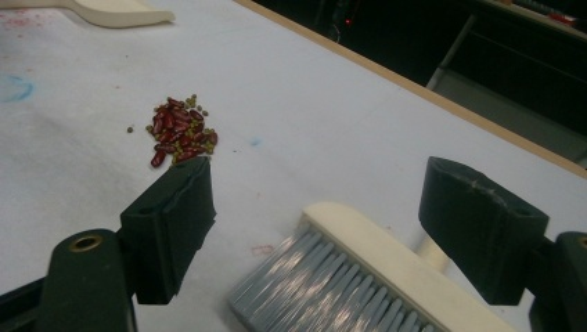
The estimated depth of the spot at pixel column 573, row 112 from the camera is 133.7 cm.
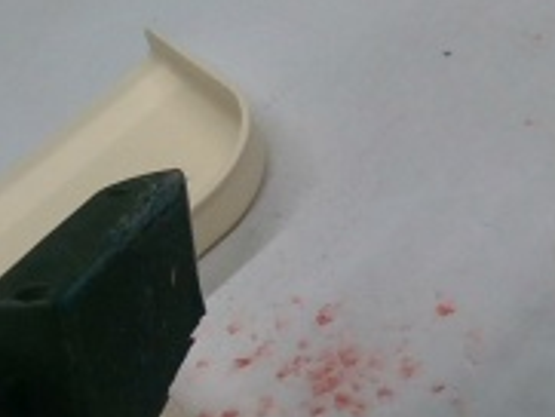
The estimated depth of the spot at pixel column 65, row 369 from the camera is 7.8 cm.
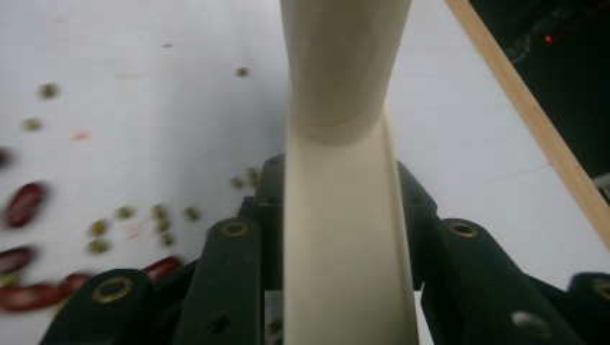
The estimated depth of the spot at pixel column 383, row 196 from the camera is 8.0 cm.
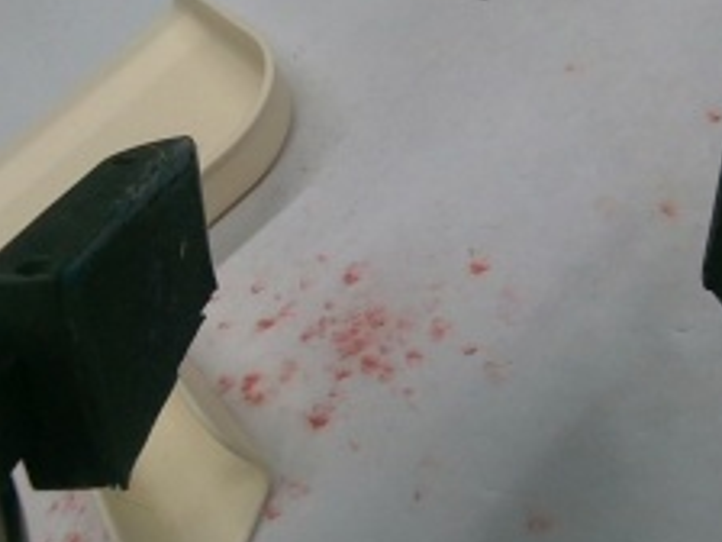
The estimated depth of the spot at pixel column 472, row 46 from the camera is 20.4 cm.
